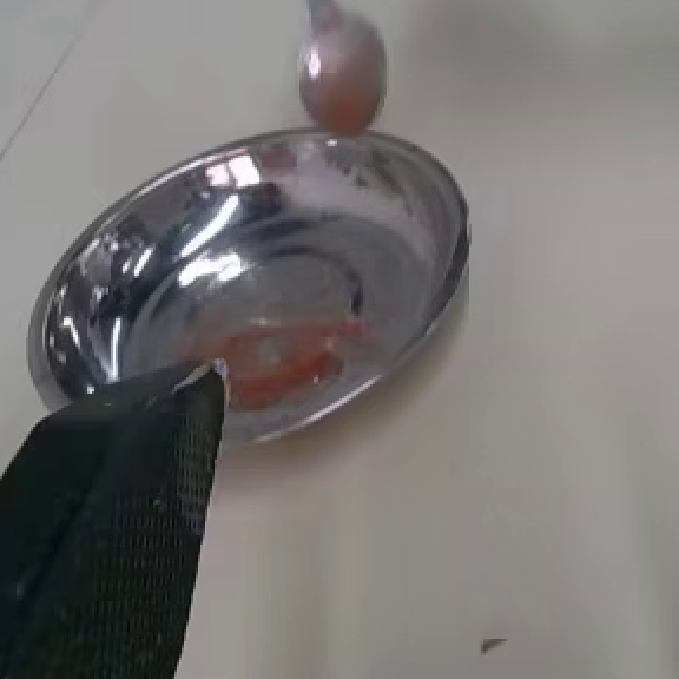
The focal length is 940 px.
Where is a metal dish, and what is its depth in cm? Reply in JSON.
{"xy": [298, 258], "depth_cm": 31.6}
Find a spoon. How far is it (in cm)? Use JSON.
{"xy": [340, 64], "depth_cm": 29.3}
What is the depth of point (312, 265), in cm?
31.3
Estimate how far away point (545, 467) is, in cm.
25.4
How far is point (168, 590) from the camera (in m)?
0.08
